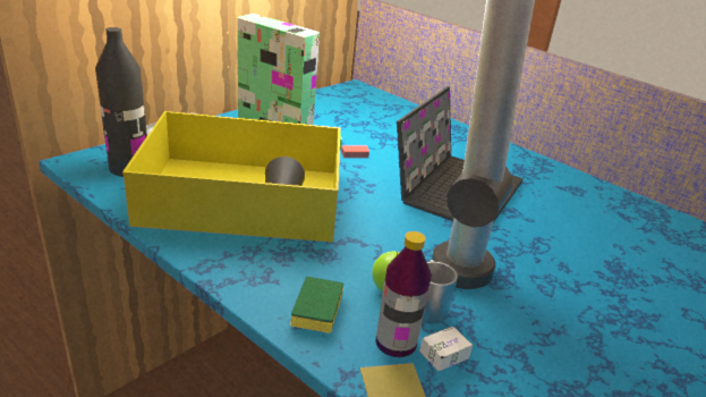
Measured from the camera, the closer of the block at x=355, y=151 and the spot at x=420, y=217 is the spot at x=420, y=217.
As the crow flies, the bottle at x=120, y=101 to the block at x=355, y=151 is 0.56 m.
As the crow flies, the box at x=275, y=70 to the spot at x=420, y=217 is 0.50 m.
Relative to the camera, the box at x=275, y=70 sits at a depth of 1.46 m.
